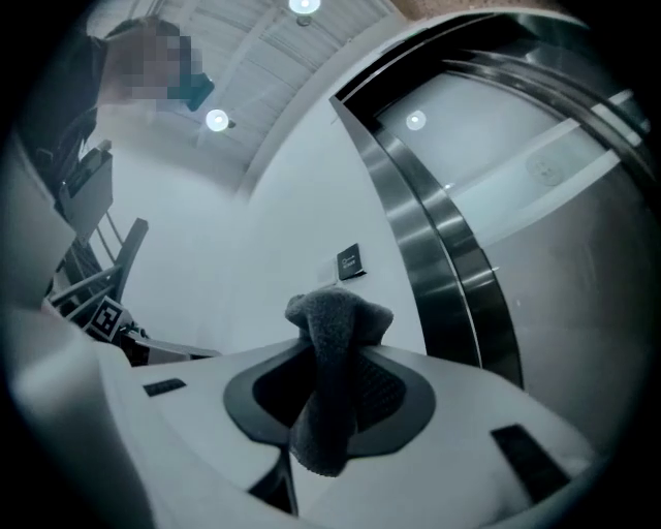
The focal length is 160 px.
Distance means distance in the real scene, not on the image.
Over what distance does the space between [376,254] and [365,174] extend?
294 millimetres

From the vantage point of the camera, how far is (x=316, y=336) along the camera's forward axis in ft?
0.289

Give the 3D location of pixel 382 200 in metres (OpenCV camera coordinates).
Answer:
(0.121, -0.141, 0.351)

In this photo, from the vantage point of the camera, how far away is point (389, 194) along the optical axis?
34.1 centimetres

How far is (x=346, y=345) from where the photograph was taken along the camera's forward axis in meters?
0.088

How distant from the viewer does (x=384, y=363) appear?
0.068m

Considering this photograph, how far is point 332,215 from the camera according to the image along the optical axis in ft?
1.763

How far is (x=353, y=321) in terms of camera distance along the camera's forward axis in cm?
9.4

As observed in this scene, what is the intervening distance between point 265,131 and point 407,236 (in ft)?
15.484

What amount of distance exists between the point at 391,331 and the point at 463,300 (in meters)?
0.143

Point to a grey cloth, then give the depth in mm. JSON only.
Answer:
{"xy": [327, 362], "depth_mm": 86}

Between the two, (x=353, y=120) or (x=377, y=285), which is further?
(x=353, y=120)

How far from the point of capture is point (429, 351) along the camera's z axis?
7.81 inches

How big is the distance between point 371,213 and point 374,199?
44 millimetres

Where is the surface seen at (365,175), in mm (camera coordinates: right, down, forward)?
(109, -280, 472)

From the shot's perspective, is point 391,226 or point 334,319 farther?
point 391,226

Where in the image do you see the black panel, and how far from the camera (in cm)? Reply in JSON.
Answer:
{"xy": [351, 260], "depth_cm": 40.9}

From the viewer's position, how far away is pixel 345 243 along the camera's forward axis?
0.451 m

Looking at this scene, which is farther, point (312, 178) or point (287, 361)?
point (312, 178)
